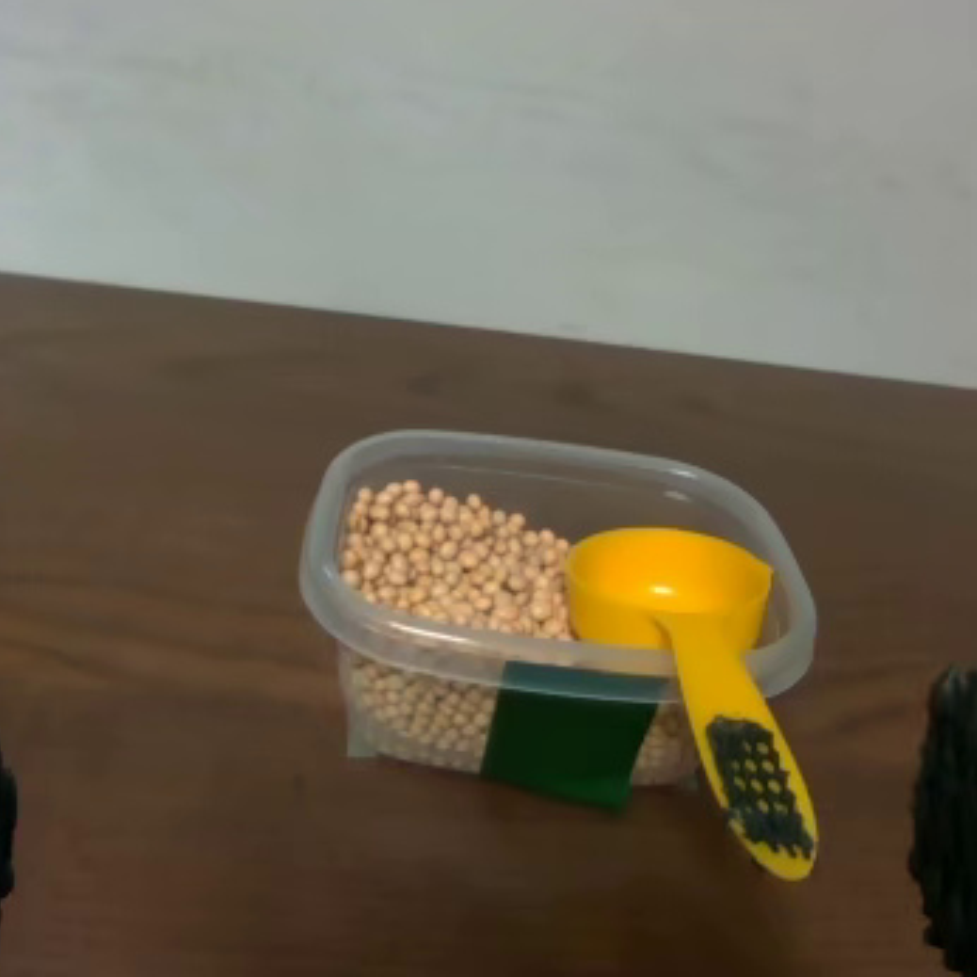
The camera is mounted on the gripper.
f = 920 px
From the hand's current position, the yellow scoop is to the right.
